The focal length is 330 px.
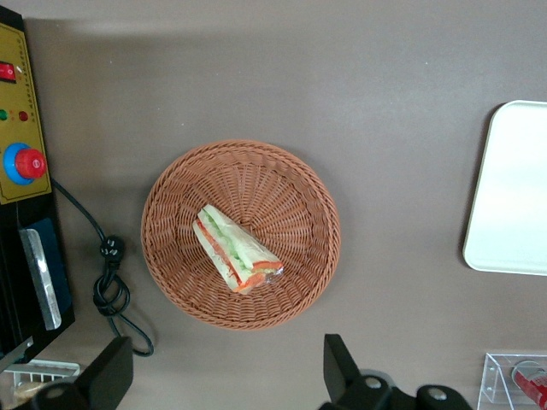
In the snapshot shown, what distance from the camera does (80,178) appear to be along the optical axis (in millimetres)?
532

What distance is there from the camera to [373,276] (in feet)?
1.819

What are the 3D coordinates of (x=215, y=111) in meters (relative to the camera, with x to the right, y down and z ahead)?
(-0.091, -0.149, 0.503)

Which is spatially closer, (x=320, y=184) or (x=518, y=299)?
(x=320, y=184)

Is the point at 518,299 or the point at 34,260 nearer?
the point at 34,260

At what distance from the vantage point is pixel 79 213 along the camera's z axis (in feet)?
1.787

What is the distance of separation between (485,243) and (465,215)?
0.058m

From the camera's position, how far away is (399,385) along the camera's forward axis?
600 mm

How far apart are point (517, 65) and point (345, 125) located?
10.13 inches

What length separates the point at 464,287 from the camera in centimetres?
55.4

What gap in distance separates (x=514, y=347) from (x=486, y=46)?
0.499 meters

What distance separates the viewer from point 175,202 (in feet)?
1.695

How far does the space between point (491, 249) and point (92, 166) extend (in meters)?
0.658

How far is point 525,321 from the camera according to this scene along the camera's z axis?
56.5cm

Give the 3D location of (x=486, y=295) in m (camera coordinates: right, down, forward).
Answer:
(0.356, 0.147, 0.556)

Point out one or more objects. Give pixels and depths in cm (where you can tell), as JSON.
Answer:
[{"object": "basket", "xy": [291, 189], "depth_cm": 51.3}, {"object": "sandwich", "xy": [235, 249], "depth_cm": 44.6}, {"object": "black cable", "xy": [112, 291]}, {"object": "tray", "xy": [513, 189], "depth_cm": 51.2}]

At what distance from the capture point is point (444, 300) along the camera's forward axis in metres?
0.560

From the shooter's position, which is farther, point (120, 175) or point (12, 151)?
point (120, 175)
